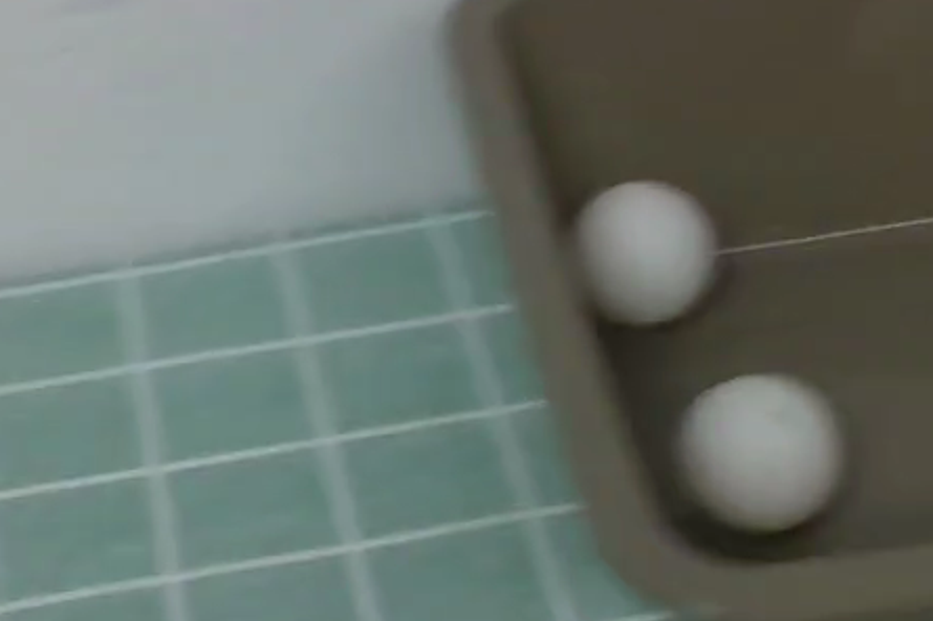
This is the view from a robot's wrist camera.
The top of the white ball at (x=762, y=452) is 1.4 inches above the table.
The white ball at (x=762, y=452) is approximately 1.6 inches in width.
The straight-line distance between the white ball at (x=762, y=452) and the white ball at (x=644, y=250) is 3.0 inches.
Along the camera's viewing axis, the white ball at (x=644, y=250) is 20.4 inches out.
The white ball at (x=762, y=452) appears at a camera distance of 18.6 inches.
